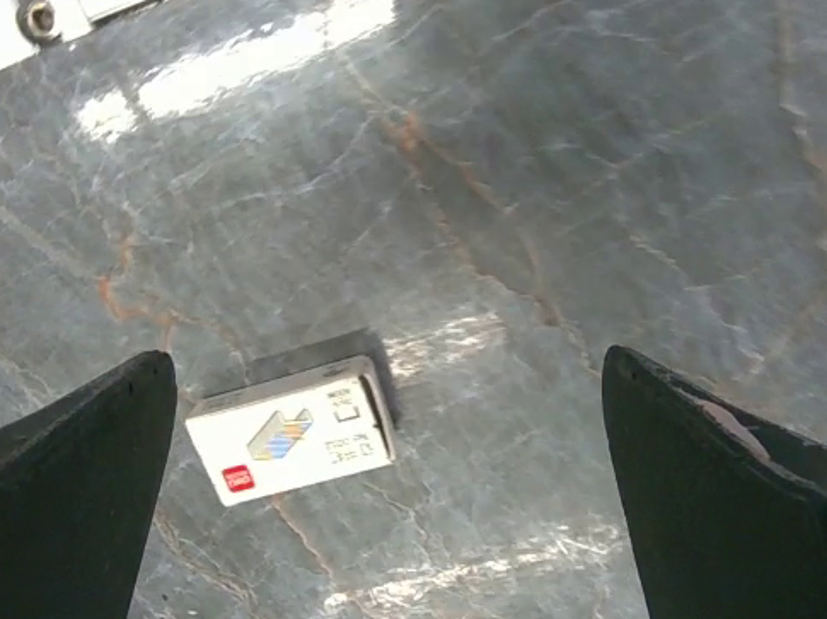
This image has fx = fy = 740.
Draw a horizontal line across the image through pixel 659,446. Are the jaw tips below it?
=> No.
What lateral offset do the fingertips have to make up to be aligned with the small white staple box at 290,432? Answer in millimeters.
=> Looks like 28 millimeters left.
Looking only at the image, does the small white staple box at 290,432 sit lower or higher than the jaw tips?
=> In the image, the small white staple box at 290,432 appears lower than the jaw tips.
